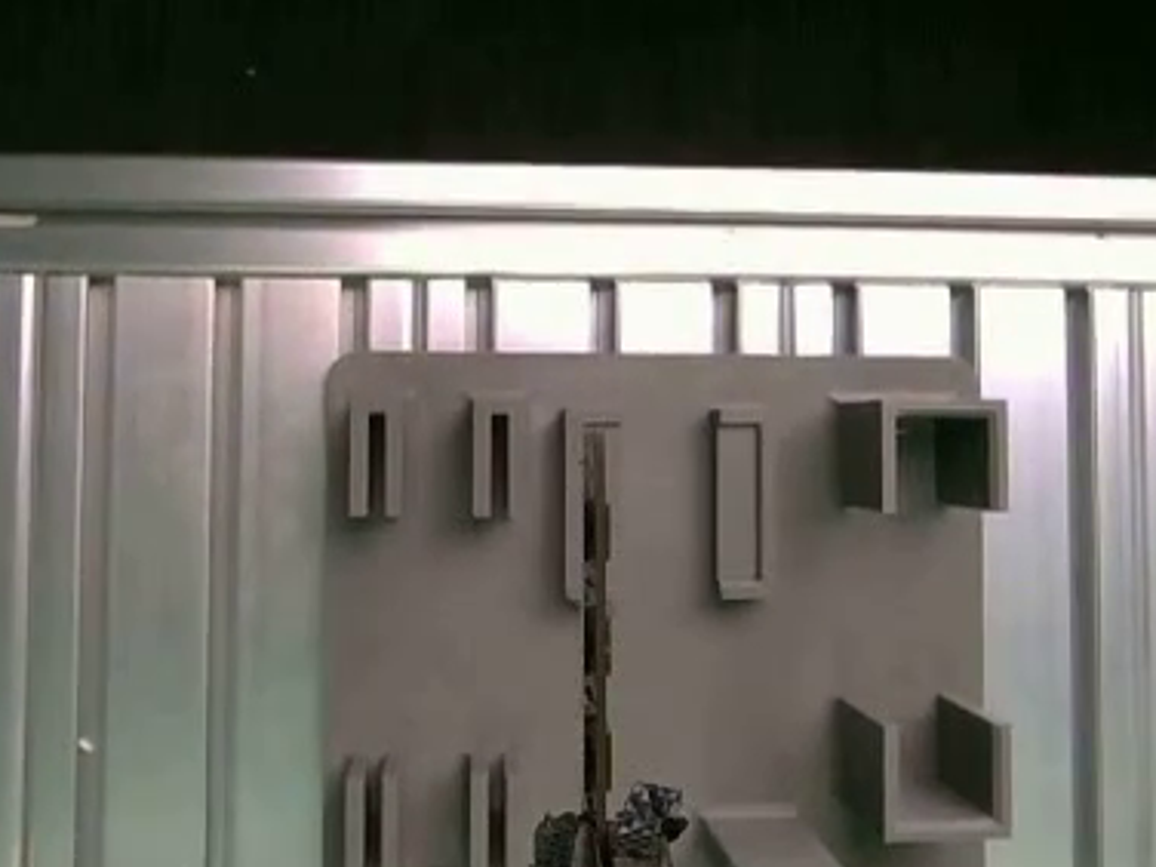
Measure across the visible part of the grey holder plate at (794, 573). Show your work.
True size ≈ 20.6 cm
Opposite edges: (327, 667), (982, 661)
Size in pixels = sqrt((982 - 327)^2 + (667 - 661)^2) = 655 px
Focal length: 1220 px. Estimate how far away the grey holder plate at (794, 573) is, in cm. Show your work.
Depth = focal length * true size / size in pixels = 1220 * 20.6 / 655 = 38.4 cm
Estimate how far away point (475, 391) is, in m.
0.380
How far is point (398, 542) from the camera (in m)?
0.378
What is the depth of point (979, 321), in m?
0.399
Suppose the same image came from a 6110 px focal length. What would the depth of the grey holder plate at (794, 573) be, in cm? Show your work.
Depth = focal length * true size / size in pixels = 6110 * 20.6 / 655 = 192.2 cm
